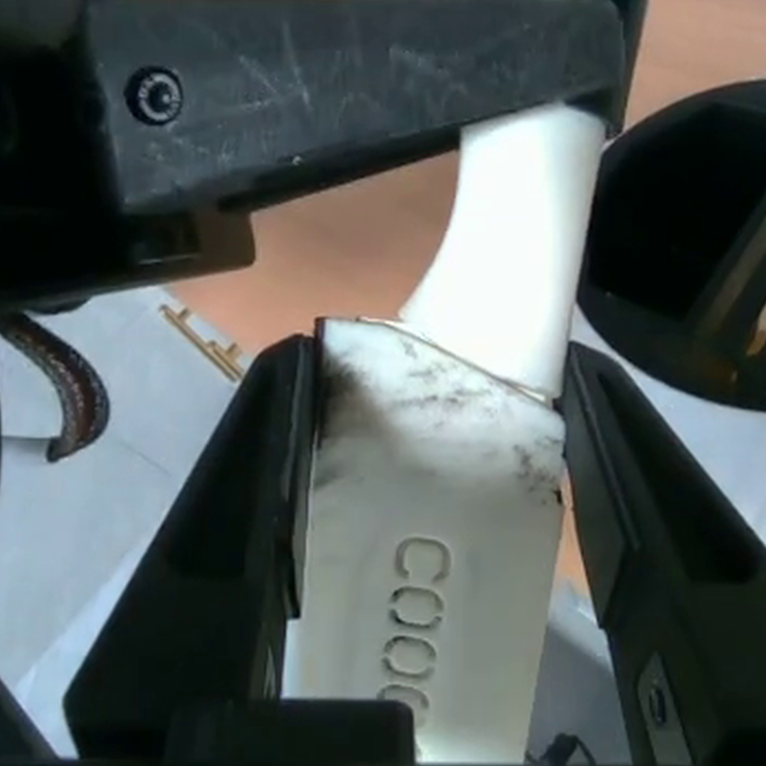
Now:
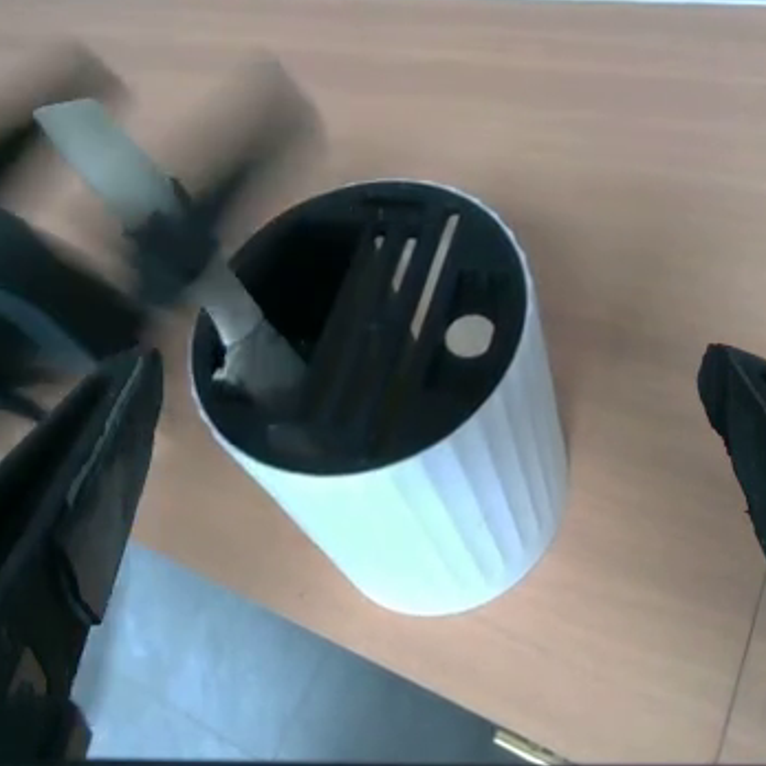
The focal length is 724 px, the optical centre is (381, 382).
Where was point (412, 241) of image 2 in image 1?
out of view
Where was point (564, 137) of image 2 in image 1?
out of view
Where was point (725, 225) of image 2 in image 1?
out of view
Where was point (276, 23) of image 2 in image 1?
out of view
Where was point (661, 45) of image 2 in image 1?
out of view
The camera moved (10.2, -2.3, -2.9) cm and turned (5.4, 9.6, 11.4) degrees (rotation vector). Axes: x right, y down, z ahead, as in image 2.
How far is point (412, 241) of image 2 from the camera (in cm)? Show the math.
Match in image 1: out of view, so can't triangulate
Depth ≈ 32.9 cm
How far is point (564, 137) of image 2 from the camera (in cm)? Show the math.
Match in image 1: out of view, so can't triangulate
Depth ≈ 62.8 cm
